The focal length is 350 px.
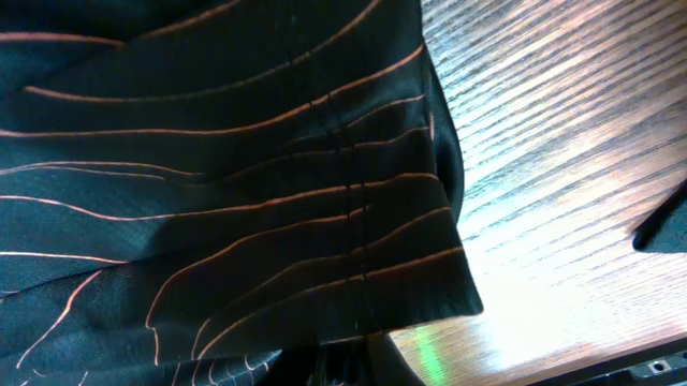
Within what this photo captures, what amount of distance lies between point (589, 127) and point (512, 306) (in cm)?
8.7

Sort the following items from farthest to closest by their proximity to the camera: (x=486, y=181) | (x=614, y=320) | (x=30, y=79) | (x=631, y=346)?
(x=631, y=346) → (x=614, y=320) → (x=486, y=181) → (x=30, y=79)

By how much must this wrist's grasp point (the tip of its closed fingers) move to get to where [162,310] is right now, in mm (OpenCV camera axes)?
(-52, 0, 6)

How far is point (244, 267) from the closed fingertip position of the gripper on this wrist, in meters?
0.030

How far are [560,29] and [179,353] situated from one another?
132 mm

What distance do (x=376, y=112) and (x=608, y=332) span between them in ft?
0.623

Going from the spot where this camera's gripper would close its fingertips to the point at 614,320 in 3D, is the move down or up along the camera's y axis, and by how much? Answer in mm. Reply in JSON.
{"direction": "down", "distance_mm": 28}

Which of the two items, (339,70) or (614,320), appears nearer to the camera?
(339,70)

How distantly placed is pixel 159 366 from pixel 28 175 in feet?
0.249

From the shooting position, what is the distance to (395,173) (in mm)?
83

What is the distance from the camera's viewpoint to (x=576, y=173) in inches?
3.67

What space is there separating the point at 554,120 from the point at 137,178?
3.80 inches

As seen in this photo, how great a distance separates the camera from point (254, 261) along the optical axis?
9.5 centimetres

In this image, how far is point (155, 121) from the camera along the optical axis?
0.070 metres

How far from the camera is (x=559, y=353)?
190mm

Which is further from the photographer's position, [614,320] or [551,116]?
[614,320]

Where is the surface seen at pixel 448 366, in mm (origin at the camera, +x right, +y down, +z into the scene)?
(56, 91, 180)

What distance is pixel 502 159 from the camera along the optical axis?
0.282ft

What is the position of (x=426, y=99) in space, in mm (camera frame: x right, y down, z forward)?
(18, -19, 72)

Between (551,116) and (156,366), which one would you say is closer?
(551,116)

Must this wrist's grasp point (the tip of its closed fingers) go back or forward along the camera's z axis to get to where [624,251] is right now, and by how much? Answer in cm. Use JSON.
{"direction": "forward", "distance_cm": 3.0}

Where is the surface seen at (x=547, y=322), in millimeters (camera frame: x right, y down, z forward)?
(95, 60, 158)

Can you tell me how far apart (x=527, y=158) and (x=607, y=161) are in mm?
24

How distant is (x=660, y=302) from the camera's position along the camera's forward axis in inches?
6.34

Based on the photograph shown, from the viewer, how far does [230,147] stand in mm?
76

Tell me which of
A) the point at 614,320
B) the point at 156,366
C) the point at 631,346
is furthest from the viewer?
the point at 631,346

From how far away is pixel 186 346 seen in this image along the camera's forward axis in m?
0.108
